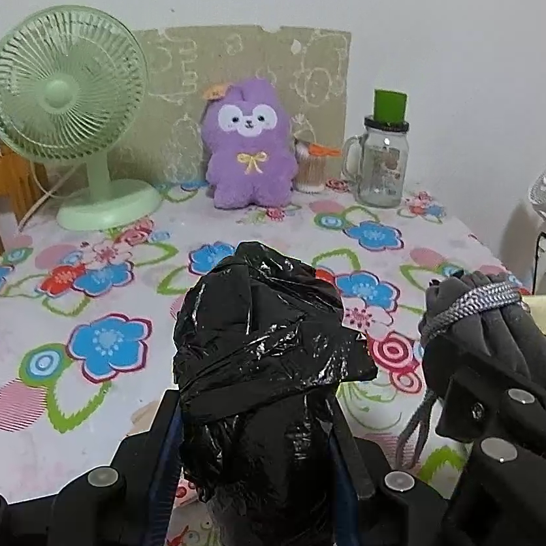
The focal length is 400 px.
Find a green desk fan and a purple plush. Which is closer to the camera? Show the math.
Green desk fan: pixel (66, 76), depth ≈ 38.0 cm
Purple plush: pixel (244, 130), depth ≈ 56.0 cm
Depths: 38.0 < 56.0
Answer: green desk fan
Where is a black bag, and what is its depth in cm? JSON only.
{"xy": [266, 351], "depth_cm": 9.9}
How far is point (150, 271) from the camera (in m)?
0.452
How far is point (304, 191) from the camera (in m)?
0.649
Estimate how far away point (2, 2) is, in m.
0.456
